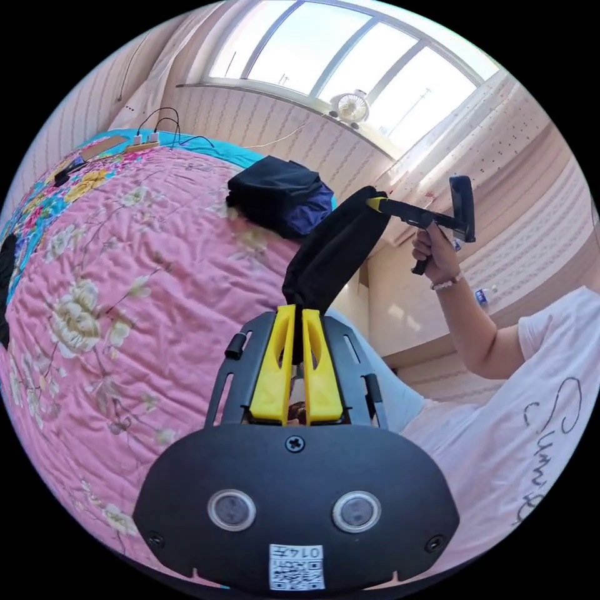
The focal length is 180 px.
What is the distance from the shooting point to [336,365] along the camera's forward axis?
0.259ft

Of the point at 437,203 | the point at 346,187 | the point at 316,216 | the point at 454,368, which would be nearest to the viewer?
the point at 316,216

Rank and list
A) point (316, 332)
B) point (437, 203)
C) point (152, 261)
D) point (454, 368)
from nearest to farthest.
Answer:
point (316, 332) → point (152, 261) → point (454, 368) → point (437, 203)

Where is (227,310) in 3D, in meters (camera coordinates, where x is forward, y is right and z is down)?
(0.300, -0.136, 0.010)

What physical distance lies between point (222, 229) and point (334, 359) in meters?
0.413

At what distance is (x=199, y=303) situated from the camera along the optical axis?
276 millimetres

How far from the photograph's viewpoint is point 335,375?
0.247 ft

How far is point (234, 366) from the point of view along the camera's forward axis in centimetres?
7.5

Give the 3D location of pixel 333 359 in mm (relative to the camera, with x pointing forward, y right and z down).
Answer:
(82, 15, 27)

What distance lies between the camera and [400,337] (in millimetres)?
923

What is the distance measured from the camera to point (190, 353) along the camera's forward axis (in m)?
0.240

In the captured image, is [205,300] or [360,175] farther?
[360,175]

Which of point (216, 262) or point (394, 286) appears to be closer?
point (216, 262)

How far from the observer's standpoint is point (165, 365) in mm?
215

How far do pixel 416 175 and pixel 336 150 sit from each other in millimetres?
564

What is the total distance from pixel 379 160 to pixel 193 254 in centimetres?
128.3

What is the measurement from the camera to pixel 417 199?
2.993 feet

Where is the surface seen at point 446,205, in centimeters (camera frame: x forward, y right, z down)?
(85.7, 100.1, -69.3)

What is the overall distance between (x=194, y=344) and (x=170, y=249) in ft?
0.681

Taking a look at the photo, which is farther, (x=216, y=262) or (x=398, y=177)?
(x=398, y=177)

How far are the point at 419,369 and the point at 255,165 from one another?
4.252ft

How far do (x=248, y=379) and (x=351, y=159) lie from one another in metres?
1.410

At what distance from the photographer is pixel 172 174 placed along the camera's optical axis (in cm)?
38.1
